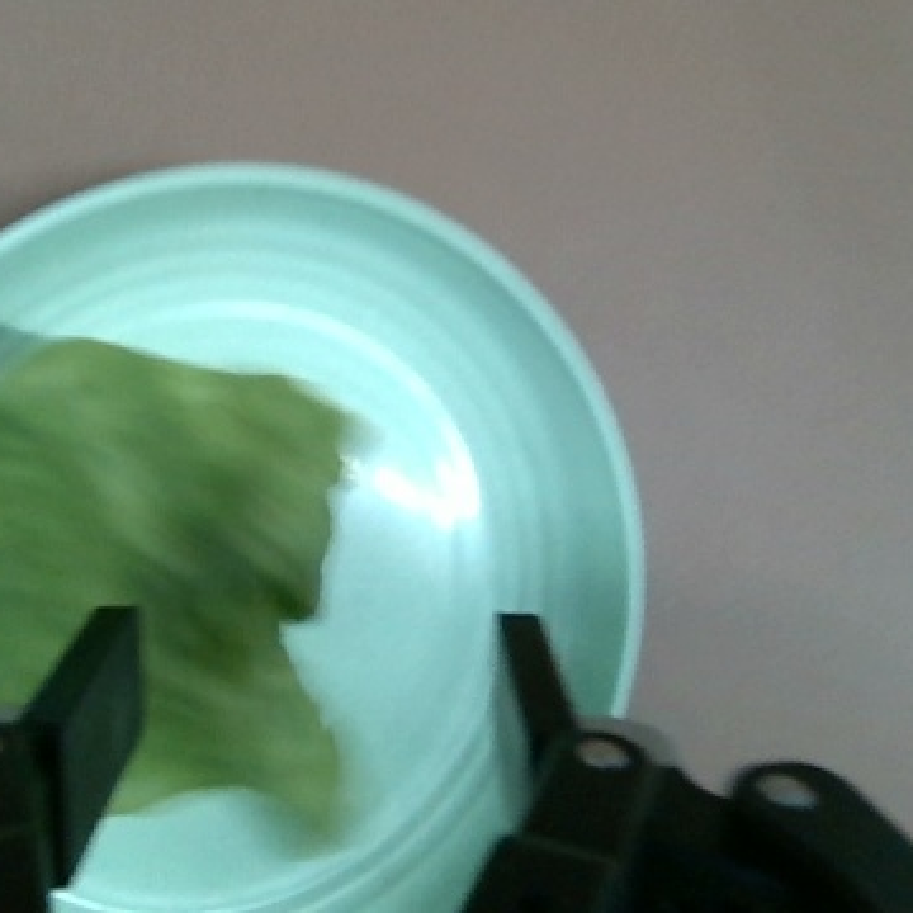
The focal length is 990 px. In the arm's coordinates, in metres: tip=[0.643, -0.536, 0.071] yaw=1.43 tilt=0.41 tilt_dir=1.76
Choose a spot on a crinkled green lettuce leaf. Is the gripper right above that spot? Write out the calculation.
Crinkled green lettuce leaf: at (120, 475)
Spot straight below the gripper: (235, 610)
Error right in the picture ≈ -0.023 m
Error up in the picture ≈ 0.030 m
Picture right, in the arm's axes = (cos(yaw), sin(yaw)) = (cos(1.43), sin(1.43)) = (0.140, 0.990)
Picture up, in the arm's axes = (-sin(yaw), cos(yaw)) = (-0.990, 0.140)
Move = error right * picture right + error up * picture up = -0.023 * (0.140, 0.990) + 0.030 * (-0.990, 0.140) = (-0.033, -0.019) m
New position = tip + move = (0.643, -0.536) + (-0.033, -0.019) = (0.610, -0.555) m
Distance to move = sqrt((-0.033)^2 + (-0.019)^2) = 0.038 m
Lined up (within 0.02 m)? 0.038 >= 0.02, so no
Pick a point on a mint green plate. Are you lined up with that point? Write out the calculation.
Mint green plate: at (485, 500)
Spot straight below the gripper: (235, 610)
Error right in the picture ≈ 0.068 m
Error up in the picture ≈ 0.018 m
Picture right, in the arm's axes = (cos(yaw), sin(yaw)) = (cos(1.43), sin(1.43)) = (0.140, 0.990)
Picture up, in the arm's axes = (-sin(yaw), cos(yaw)) = (-0.990, 0.140)
Move = error right * picture right + error up * picture up = 0.068 * (0.140, 0.990) + 0.018 * (-0.990, 0.140) = (-0.008, 0.070) m
New position = tip + move = (0.643, -0.536) + (-0.008, 0.070) = (0.635, -0.466) m
Distance to move = sqrt((-0.008)^2 + 0.070^2) = 0.070 m
Lined up (within 0.02 m)? 0.070 >= 0.02, so no
